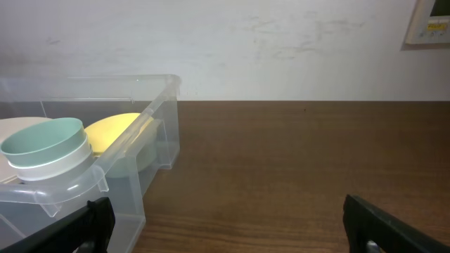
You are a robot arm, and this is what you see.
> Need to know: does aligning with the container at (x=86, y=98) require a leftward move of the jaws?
Yes.
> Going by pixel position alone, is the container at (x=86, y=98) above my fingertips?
Yes.
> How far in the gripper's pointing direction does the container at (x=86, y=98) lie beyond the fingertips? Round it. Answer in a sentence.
Ignoring sideways offset, the container at (x=86, y=98) is ahead of the fingertips along the gripper's axis by 13 in.
